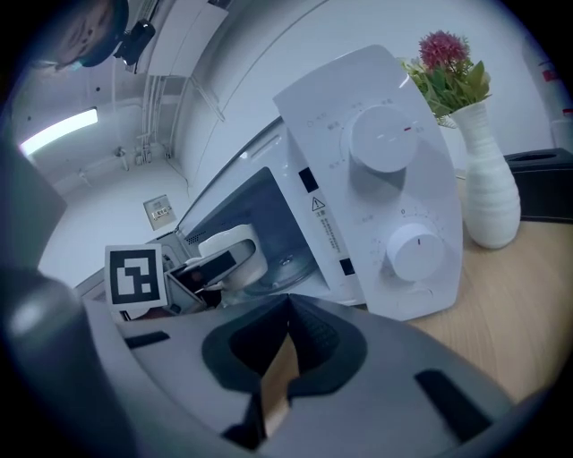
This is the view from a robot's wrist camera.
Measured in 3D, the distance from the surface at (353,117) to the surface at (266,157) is 3.6 inches.
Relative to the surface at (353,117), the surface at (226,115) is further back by 40.4 inches.
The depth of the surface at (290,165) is 5.0 inches.
